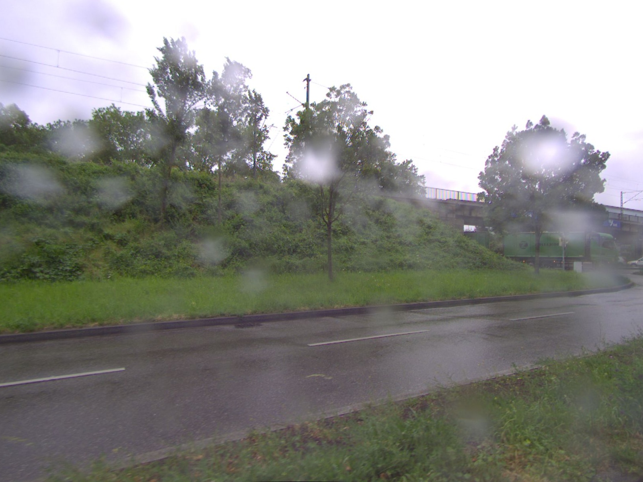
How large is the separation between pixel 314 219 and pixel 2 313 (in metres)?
17.1

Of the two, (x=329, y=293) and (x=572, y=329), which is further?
(x=329, y=293)

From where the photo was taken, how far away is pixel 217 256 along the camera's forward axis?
1668 cm

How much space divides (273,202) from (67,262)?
13249 mm

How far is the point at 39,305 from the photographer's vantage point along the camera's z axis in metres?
8.16

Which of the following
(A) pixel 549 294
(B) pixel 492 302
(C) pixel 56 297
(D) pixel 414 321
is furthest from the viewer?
(A) pixel 549 294

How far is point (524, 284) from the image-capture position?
54.8 ft

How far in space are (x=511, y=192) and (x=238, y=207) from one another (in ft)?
60.5

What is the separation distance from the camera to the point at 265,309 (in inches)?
392

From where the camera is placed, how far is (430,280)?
54.3 ft

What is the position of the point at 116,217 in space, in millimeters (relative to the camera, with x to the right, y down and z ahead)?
(-9727, -1060, 18300)

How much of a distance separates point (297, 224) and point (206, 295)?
12380mm

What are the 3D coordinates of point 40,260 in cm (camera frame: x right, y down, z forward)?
(-945, 61, 1285)

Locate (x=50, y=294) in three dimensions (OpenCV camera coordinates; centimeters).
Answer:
(-680, 130, 959)

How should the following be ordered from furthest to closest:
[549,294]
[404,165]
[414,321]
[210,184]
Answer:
[404,165] > [210,184] > [549,294] > [414,321]

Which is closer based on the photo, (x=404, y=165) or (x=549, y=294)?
(x=549, y=294)

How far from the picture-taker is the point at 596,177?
22654mm

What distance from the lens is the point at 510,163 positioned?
23.1 meters

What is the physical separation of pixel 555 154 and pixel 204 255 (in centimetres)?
2005

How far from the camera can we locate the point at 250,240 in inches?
723

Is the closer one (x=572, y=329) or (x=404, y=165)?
(x=572, y=329)

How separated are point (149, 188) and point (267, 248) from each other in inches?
281

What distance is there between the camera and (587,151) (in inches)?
904
